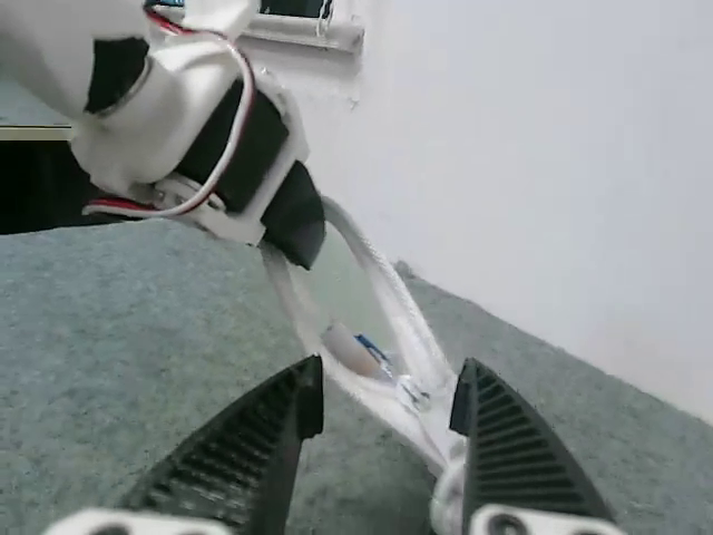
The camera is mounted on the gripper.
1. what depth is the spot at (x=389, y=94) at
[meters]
0.614 meters
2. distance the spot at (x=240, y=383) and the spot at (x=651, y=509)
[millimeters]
275 millimeters
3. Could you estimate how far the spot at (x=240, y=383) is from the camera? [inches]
14.1 inches
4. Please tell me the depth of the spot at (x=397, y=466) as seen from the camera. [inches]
12.1 inches
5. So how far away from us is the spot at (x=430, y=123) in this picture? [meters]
0.575 meters
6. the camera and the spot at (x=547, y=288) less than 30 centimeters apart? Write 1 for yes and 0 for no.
0
